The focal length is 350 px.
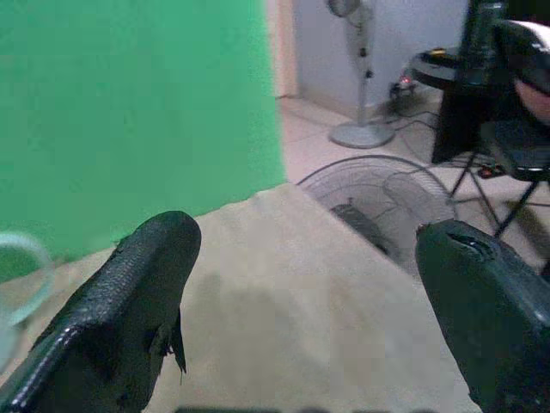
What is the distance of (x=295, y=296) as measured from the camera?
22.8 cm

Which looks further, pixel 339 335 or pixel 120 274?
pixel 339 335

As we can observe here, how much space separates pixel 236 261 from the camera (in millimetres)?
261

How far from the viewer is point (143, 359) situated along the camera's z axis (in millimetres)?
67

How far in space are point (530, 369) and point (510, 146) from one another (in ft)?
2.97

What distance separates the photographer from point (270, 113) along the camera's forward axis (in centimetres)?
31.2

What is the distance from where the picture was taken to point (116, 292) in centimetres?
6.2

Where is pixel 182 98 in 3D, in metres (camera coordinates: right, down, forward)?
(-0.075, -0.086, 0.273)

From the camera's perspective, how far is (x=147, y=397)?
71mm

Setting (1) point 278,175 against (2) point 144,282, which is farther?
(1) point 278,175

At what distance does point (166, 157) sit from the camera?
0.29 meters

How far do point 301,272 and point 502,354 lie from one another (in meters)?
0.18

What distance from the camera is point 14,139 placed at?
240 millimetres

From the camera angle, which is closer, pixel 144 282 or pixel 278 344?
pixel 144 282

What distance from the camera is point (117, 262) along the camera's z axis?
6.9 cm

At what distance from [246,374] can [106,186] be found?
186 millimetres

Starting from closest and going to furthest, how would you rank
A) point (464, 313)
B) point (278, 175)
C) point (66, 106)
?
point (464, 313)
point (66, 106)
point (278, 175)

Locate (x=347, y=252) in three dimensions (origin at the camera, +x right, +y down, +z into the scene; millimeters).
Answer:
(51, 33, 258)

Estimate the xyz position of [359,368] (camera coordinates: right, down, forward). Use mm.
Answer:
(42, 84, 183)

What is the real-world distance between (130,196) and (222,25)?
0.507ft

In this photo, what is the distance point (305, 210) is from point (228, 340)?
0.449ft

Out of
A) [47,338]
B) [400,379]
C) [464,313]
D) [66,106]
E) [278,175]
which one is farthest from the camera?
[278,175]

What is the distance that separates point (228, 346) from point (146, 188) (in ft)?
0.51
